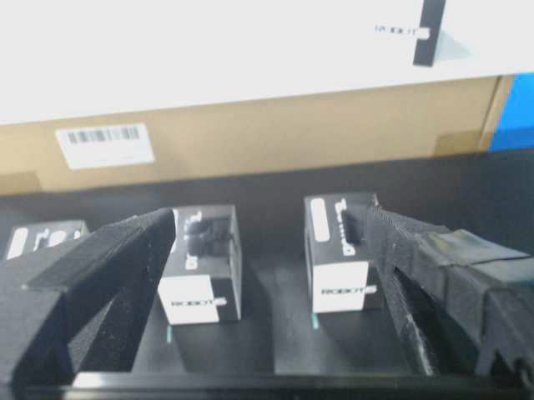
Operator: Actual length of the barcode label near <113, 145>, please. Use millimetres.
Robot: 69 millimetres
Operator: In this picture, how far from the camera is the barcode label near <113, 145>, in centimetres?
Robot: 43.1 centimetres
